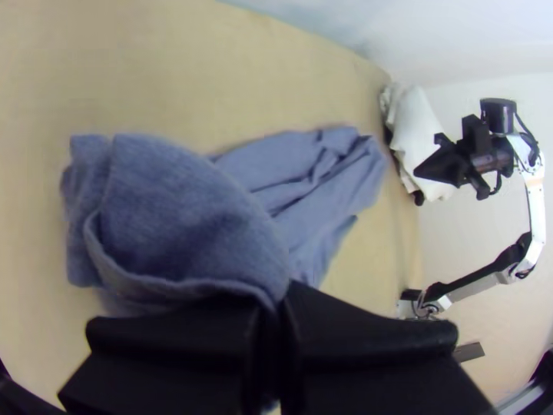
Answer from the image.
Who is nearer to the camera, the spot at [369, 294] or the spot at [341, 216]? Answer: Pretty sure it's the spot at [341, 216].
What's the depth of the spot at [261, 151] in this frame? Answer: Looks like 11.6 in.
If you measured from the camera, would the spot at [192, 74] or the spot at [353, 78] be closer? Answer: Should be the spot at [192, 74].
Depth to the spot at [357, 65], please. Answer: It's roughly 21.6 in from the lens.
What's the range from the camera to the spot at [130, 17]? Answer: Roughly 7.4 in from the viewpoint.
